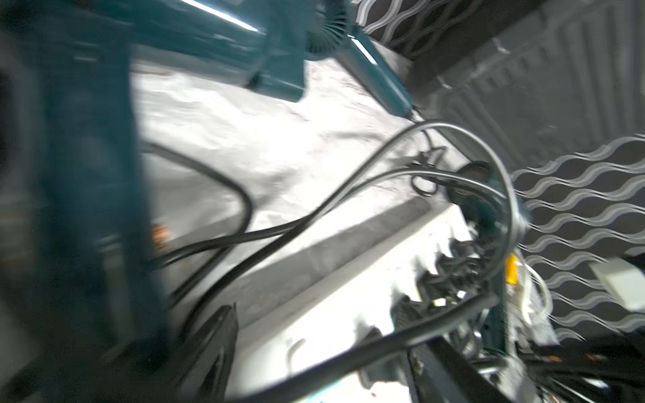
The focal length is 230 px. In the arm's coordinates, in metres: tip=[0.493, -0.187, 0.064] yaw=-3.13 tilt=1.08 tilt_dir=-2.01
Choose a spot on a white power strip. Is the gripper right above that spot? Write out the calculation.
White power strip: at (314, 326)
Spot straight below the gripper: (263, 315)
Error right in the image ≈ 0.027 m
Error up in the image ≈ -0.006 m
Image right, in the arm's axes = (cos(yaw), sin(yaw)) = (cos(-3.13), sin(-3.13)) = (-1.000, -0.012)
Image up, in the arm's axes = (-sin(yaw), cos(yaw)) = (0.012, -1.000)
Move = error right · image right + error up · image up = 0.027 · (-1.000, -0.012) + (-0.006) · (0.012, -1.000) = (-0.027, 0.006) m
Target = tip + move = (0.493, -0.187) + (-0.027, 0.006) = (0.466, -0.181) m
Distance to move = √((-0.027)² + 0.006²) = 0.028 m
Lined up (within 0.02 m)? 0.028 ≥ 0.02, so no
